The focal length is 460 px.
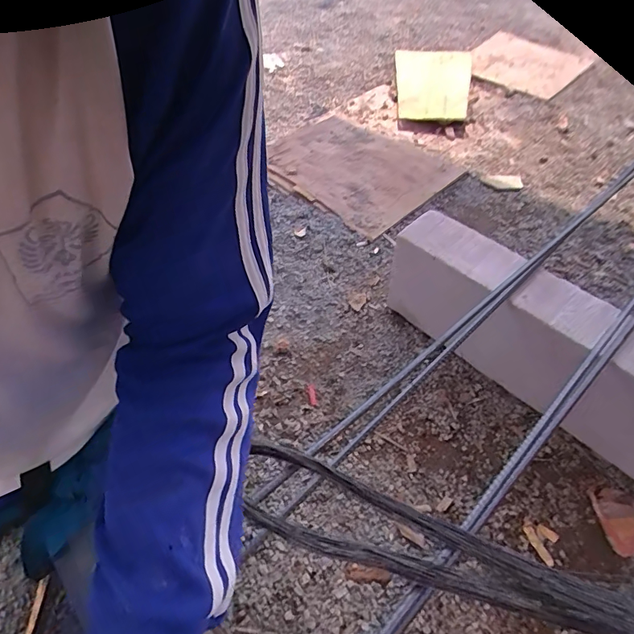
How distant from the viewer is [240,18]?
0.204 metres

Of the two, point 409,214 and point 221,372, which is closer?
point 221,372

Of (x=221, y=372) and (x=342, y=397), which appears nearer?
(x=221, y=372)

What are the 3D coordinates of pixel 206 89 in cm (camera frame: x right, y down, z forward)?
(-4.9, -10.2, 20.4)

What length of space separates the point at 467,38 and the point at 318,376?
1.262 metres

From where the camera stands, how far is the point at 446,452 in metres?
0.742

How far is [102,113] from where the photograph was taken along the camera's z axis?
0.186 metres

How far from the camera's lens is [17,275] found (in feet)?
0.710

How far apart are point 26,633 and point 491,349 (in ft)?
2.468

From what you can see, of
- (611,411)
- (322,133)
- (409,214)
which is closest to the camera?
(611,411)

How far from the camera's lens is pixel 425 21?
1.533m

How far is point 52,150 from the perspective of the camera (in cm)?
18.8

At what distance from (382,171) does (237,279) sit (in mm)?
875

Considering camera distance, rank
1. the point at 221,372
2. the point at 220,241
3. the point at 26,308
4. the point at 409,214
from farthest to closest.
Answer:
the point at 409,214 → the point at 221,372 → the point at 220,241 → the point at 26,308

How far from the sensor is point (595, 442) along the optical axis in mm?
784

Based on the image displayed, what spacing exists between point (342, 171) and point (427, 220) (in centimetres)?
45.3

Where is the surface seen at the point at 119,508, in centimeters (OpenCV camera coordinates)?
(-12.7, 12.3, 29.3)

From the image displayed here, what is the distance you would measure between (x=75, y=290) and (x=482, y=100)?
1.266m

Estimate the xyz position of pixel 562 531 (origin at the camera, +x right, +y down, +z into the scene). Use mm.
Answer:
(361, 315, 672)

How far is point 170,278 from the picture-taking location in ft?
0.931

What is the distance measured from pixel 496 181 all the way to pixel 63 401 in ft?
3.288

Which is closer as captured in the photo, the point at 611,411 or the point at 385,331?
the point at 611,411

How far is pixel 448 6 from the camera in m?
1.612
